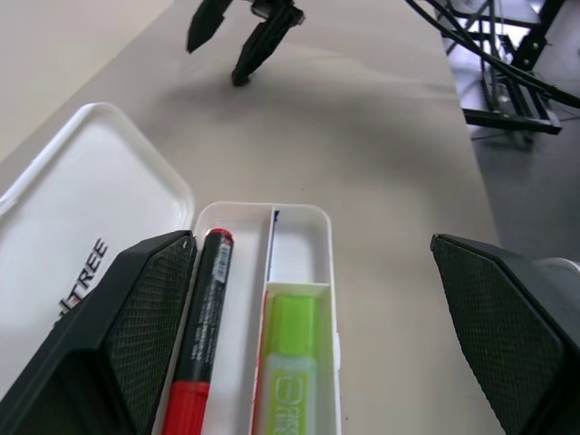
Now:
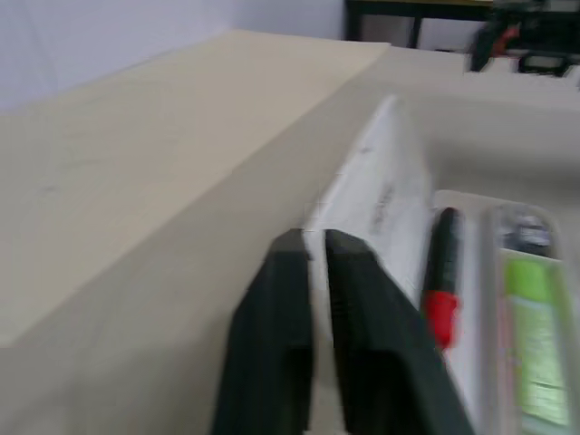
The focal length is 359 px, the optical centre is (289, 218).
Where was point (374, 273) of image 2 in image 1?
on the gripper
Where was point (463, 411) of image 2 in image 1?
on the gripper
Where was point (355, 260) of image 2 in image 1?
on the gripper
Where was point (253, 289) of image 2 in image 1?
on the gripper
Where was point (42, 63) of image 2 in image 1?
out of view
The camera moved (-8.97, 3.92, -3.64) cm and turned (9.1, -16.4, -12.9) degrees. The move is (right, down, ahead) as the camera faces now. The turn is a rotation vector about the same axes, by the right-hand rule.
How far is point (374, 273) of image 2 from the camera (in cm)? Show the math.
Same point in image 1: it moves with the camera, so can't triangulate
Depth by eye ≈ 7.2 cm
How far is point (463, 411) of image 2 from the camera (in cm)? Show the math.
Same point in image 1: it moves with the camera, so can't triangulate
Depth by eye ≈ 5.5 cm
